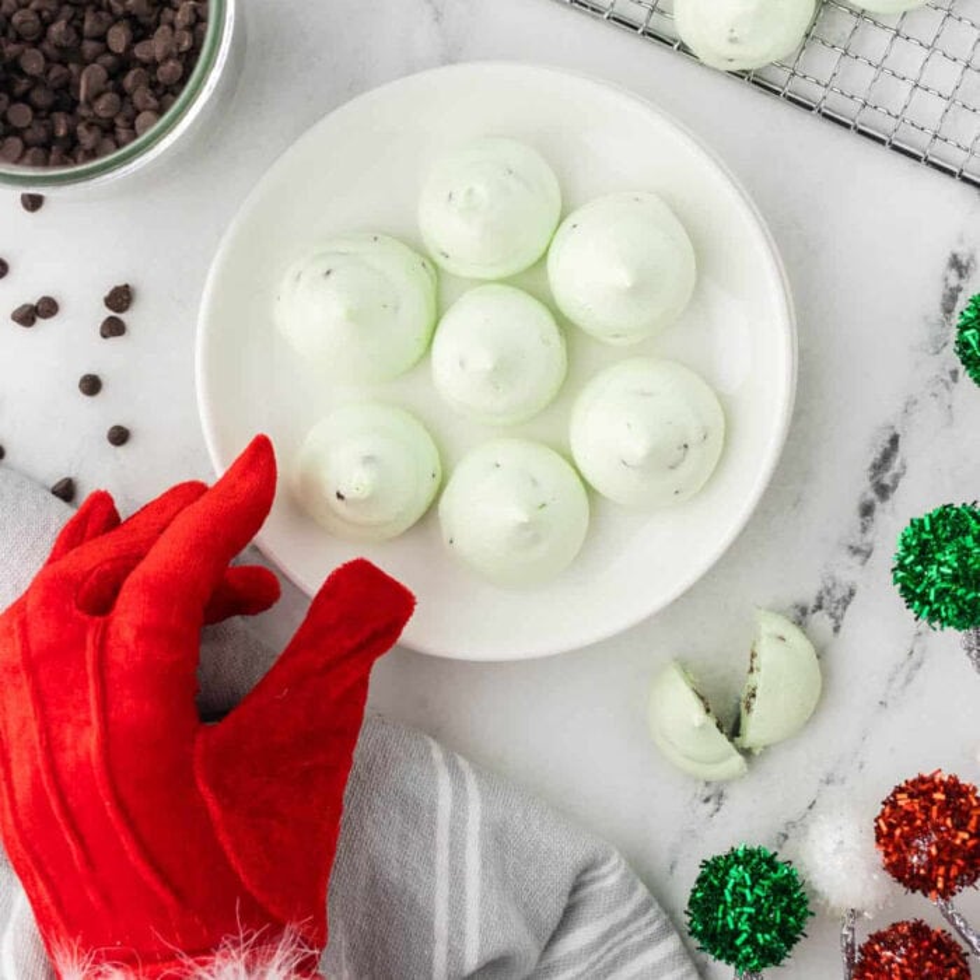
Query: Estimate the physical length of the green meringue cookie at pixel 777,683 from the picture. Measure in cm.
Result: About 4.6 cm.
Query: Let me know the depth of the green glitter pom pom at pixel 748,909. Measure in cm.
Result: The camera is 64.8 cm from the green glitter pom pom at pixel 748,909.
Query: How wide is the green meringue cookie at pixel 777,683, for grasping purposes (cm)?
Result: Roughly 2.6 cm.
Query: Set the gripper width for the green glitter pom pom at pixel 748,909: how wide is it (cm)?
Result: That'd be about 4.2 cm.
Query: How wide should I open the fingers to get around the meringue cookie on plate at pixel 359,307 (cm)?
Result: Just about 5.4 cm.
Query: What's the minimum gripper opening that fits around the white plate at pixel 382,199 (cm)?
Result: Looks like 20.4 cm.
